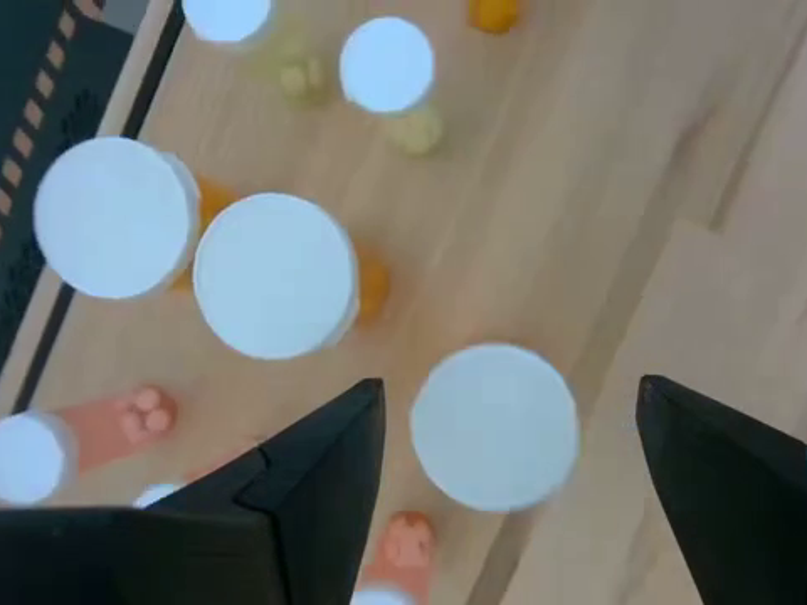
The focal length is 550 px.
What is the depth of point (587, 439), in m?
0.25
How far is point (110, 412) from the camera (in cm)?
19.7
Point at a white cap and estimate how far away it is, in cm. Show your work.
Pixel: (495, 419)
Endpoints: (412, 427), (577, 427)
Apparent size = 577 - 412 = 165 px
Physical size ≈ 4.3 cm
Depth = focal length · physical size / apparent size = 550 · 4.3 / 165 = 14.3 cm
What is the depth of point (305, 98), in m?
0.21
